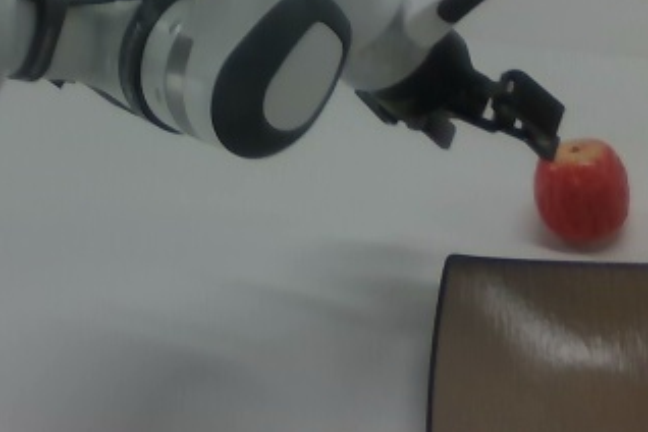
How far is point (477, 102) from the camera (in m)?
0.88
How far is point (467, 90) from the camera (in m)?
0.87
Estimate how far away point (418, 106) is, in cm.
86.8
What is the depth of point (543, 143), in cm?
91.3
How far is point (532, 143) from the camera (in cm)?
91.0
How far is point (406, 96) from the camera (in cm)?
86.0
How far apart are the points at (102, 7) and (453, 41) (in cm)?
24.7
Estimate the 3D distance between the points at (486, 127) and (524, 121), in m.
0.03
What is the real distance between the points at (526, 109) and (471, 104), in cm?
4.0
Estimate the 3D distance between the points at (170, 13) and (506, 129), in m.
0.28
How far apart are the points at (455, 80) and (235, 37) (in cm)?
20.4
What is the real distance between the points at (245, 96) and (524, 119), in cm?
24.5
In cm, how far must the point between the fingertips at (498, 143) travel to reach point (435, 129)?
5.0
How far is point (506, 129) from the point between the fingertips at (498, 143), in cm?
7.1
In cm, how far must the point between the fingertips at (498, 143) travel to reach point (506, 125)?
7.6
